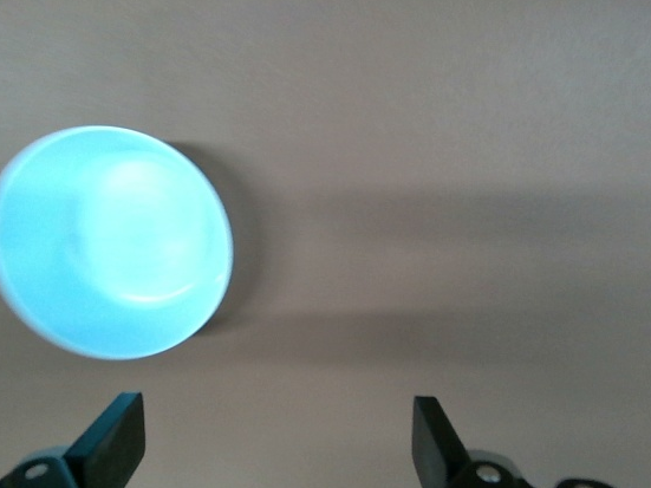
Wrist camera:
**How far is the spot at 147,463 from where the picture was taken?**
Maybe 11.9 inches.

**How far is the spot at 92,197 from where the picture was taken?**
Maybe 9.8 inches.

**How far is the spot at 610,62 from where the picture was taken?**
Maybe 10.1 inches.

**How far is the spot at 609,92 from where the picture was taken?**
Maybe 10.2 inches.

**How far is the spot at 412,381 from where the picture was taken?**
Maybe 11.7 inches.

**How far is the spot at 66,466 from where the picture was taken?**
Maybe 4.3 inches.

